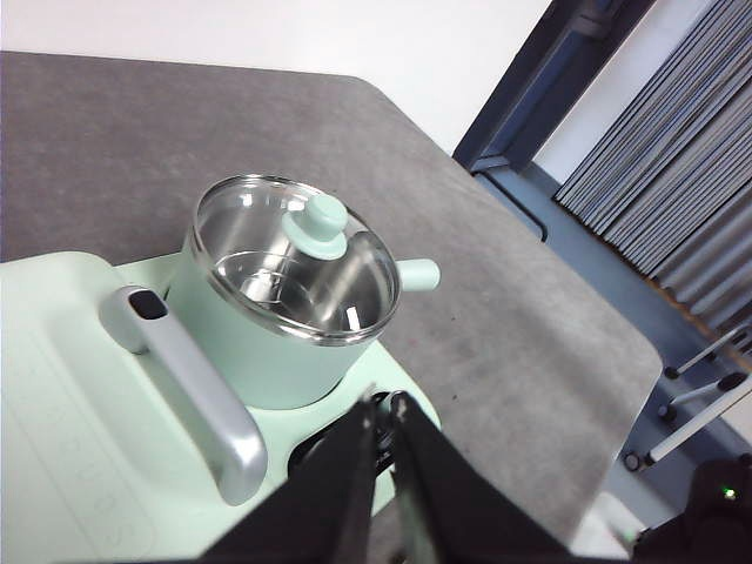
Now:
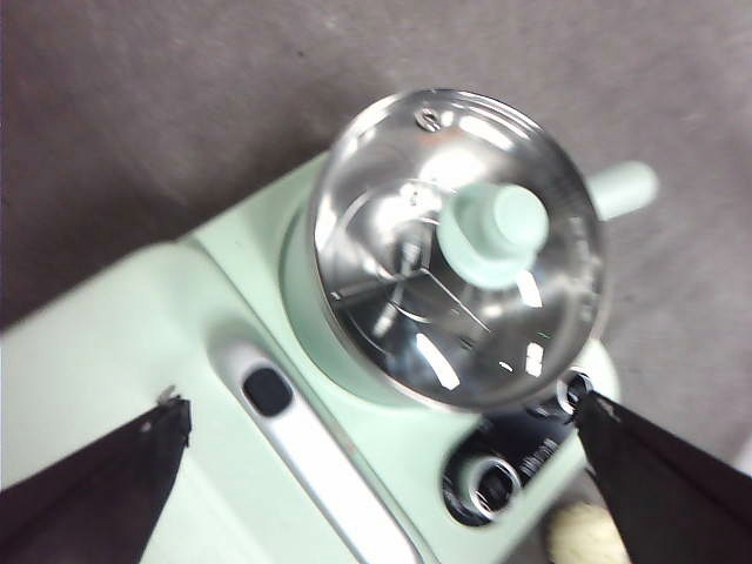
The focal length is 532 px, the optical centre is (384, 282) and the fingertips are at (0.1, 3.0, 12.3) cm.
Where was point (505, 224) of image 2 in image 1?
[322, 206]
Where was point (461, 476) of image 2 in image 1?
[303, 457]
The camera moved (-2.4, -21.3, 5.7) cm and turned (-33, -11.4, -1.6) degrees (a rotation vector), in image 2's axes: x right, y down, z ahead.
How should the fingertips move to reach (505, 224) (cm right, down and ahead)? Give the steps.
Match in image 1: (322, 206)
Lens distortion: small
Corrected for the turn = (322, 206) rotated by (33, 11.4, 1.6) degrees = (437, -183)
Disparity in y = -183 - 224 = -407 px
Pixels from centre = -183 - 282 = -465 px
Depth = (focal length · move down - pixels from centre · move ahead) / disparity = (532 · (-21.3) - (-465) · 5.7) / (-407) = (-11331.6 - (-2650.5)) / (-407) = -8681.1 / (-407) = 21.3 cm
Right of the camera = (x - centre x) · depth / focal length = (505 - 384) · 21.3 / 532 = 4.8 cm
Down from the camera = (y - centre y) · depth / focal length = (224 - 282) · 21.3 / 532 = -2.3 cm
From the fingertips = (right, down, depth) - fingertips = (4.8, -2.3, 21.3) - (0.1, 3.0, 12.3) = (4.7, -5.3, 9.0) cm
Between the fingers? no
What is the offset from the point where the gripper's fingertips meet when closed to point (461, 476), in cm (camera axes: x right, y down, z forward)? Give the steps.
Match in image 1: (303, 457)
Lens distortion: small
Corrected for the turn = (303, 457) rotated by (33, 11.4, 1.6) degrees = (413, 140)
Disparity in y = 140 - 476 = -336 px
Pixels from centre = 140 - 282 = -142 px
Depth = (focal length · move down - pixels from centre · move ahead) / disparity = (532 · (-21.3) - (-142) · 5.7) / (-336) = (-11331.6 - (-809.4)) / (-336) = -10522.2 / (-336) = 31.3 cm
Right of the camera = (x - centre x) · depth / focal length = (461 - 384) · 31.3 / 532 = 4.5 cm
Down from the camera = (y - centre y) · depth / focal length = (476 - 282) · 31.3 / 532 = 11.4 cm
From the fingertips = (right, down, depth) - fingertips = (4.5, 11.4, 31.3) - (0.1, 3.0, 12.3) = (4.4, 8.4, 19.0) cm
Between the fingers? no
